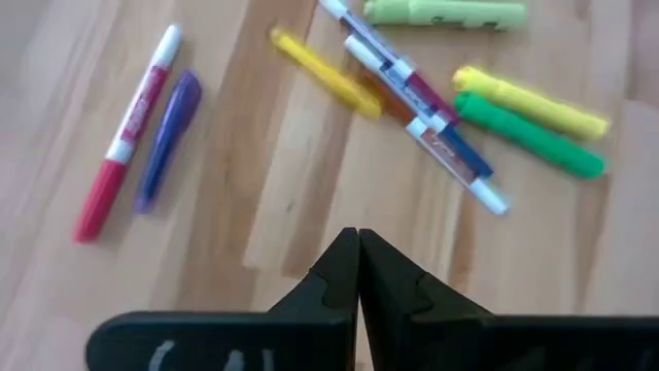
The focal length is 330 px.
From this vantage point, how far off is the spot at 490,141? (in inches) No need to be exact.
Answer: 10 in
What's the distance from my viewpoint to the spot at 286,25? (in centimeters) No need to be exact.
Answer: 23 cm
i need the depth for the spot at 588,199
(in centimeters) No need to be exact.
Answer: 25 cm
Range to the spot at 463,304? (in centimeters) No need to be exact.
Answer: 6 cm
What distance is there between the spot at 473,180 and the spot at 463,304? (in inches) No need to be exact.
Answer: 7 in
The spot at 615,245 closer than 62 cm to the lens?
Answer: Yes
